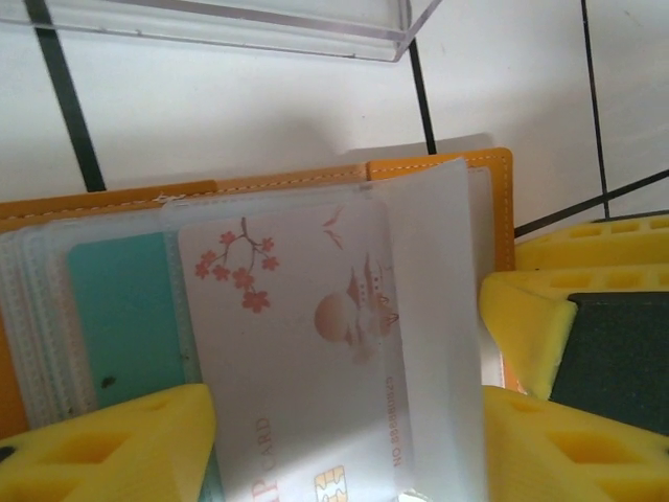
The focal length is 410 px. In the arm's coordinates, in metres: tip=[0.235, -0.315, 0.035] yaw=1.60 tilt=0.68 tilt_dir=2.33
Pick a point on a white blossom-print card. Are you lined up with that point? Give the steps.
White blossom-print card: at (302, 335)
Where the gripper would land, going straight down: (312, 387)
Offset right in the picture: about -0.003 m
Offset up in the picture: about 0.013 m
Picture right, in the arm's axes = (cos(yaw), sin(yaw)) = (cos(1.60), sin(1.60)) = (-0.029, 1.000)
Picture up, in the arm's axes = (-sin(yaw), cos(yaw)) = (-1.000, -0.029)
Move = offset right * picture right + offset up * picture up = -0.003 * (-0.029, 1.000) + 0.013 * (-1.000, -0.029) = (-0.013, -0.003) m
New position = tip + move = (0.235, -0.315) + (-0.013, -0.003) = (0.222, -0.318) m
Distance to move = sqrt((-0.013)^2 + (-0.003)^2) = 0.013 m
Lined up (within 0.02 m)? 0.013 < 0.02, so yes
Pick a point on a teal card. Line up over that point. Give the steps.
Teal card: at (125, 314)
Where the gripper would land, going straight down: (312, 387)
Offset right in the picture: about -0.042 m
Offset up in the picture: about 0.022 m
Picture right, in the arm's axes = (cos(yaw), sin(yaw)) = (cos(1.60), sin(1.60)) = (-0.029, 1.000)
Picture up, in the arm's axes = (-sin(yaw), cos(yaw)) = (-1.000, -0.029)
Move = offset right * picture right + offset up * picture up = -0.042 * (-0.029, 1.000) + 0.022 * (-1.000, -0.029) = (-0.021, -0.043) m
New position = tip + move = (0.235, -0.315) + (-0.021, -0.043) = (0.214, -0.358) m
Distance to move = sqrt((-0.021)^2 + (-0.043)^2) = 0.048 m
Lined up to begin with (within 0.02 m)? 0.048 >= 0.02, so no
